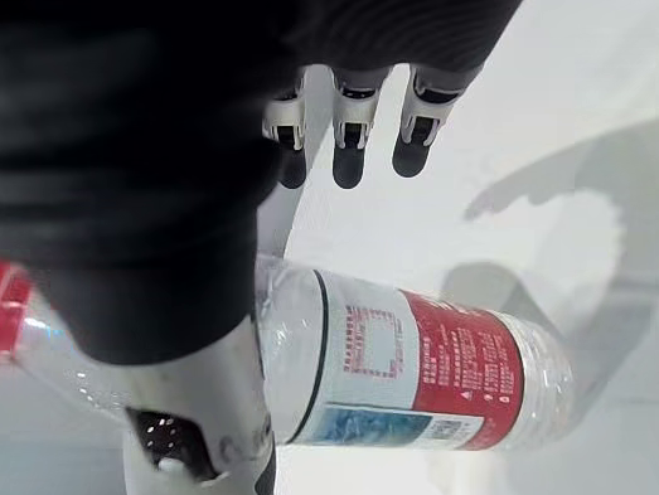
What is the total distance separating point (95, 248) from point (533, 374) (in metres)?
0.15

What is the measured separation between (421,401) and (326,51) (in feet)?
0.35

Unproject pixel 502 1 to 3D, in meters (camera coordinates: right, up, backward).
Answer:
(0.028, 0.040, -0.063)

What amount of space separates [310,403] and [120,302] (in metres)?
0.07

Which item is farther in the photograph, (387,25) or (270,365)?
(270,365)

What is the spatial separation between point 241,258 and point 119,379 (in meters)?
0.03

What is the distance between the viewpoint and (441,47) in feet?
0.24

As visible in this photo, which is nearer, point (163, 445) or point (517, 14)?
point (163, 445)

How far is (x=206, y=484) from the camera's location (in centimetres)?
8.1

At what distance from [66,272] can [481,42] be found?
0.271ft

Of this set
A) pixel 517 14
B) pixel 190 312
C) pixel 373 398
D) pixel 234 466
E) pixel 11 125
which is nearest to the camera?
pixel 11 125

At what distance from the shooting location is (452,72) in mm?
90

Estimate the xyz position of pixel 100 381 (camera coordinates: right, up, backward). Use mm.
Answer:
(-60, -35, -97)

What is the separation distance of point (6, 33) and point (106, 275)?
3.0 cm

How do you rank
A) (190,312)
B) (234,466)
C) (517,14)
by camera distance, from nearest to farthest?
1. (190,312)
2. (234,466)
3. (517,14)

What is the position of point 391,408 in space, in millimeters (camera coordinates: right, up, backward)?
(20, -52, -119)

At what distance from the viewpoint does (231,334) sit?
6.9 cm

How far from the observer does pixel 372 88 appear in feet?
0.42

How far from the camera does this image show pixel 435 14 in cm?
6.3

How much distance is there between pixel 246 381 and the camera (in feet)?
0.25

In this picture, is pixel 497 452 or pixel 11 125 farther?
pixel 497 452

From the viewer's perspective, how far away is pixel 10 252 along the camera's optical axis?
5.3cm

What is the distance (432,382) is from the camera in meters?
0.13
